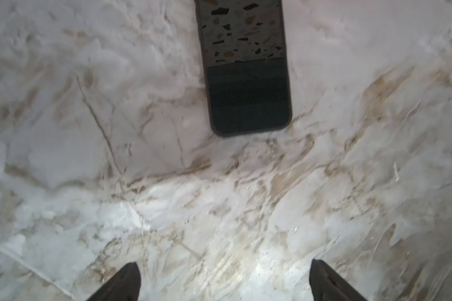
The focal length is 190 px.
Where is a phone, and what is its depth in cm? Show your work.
Position in the image: (240, 16)
Edges: (202, 59), (285, 52)
Size in pixels = √((285 - 202)² + (59 - 52)²) = 83 px
True size ≈ 7.4 cm
Distance from the camera = focal length × true size / size in pixels = 190 × 7.4 / 83 = 16.9 cm
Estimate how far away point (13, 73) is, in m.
0.171
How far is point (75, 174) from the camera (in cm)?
17.6
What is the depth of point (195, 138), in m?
0.180
